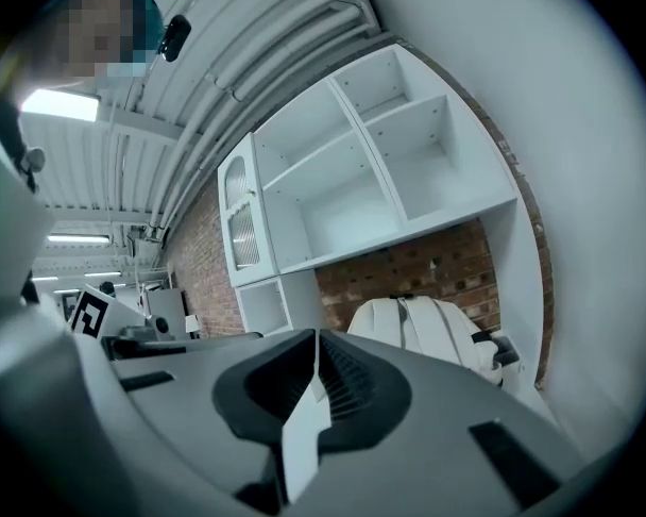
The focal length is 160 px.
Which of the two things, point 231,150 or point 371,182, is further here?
point 231,150

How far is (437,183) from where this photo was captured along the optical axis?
1.569 ft

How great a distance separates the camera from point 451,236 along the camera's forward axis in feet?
1.715

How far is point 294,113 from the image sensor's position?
535mm

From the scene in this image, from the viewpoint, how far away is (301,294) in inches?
23.74

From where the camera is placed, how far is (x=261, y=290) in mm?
761

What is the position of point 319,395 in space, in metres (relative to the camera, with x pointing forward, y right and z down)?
(0.510, -0.012, 0.520)

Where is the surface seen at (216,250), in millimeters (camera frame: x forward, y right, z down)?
(1356, -1011, -70)

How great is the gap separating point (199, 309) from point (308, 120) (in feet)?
7.366

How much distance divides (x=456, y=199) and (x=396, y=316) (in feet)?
1.496

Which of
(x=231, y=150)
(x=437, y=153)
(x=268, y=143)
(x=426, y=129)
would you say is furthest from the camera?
(x=231, y=150)

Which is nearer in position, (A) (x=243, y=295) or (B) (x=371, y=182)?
(B) (x=371, y=182)

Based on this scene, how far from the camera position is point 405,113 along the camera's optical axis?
0.320m

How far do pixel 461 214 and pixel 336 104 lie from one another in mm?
670

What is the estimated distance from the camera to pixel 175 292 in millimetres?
1857

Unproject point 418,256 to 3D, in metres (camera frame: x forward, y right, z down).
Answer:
(0.588, 0.378, -0.004)

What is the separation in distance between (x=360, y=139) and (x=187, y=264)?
8.206 feet

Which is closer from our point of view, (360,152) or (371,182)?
(360,152)

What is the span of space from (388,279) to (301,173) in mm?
537

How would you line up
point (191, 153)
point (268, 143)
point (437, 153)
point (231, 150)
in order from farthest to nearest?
1. point (231, 150)
2. point (191, 153)
3. point (268, 143)
4. point (437, 153)

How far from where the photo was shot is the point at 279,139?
2.168 feet

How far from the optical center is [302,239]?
0.705 metres

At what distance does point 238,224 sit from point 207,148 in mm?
1307
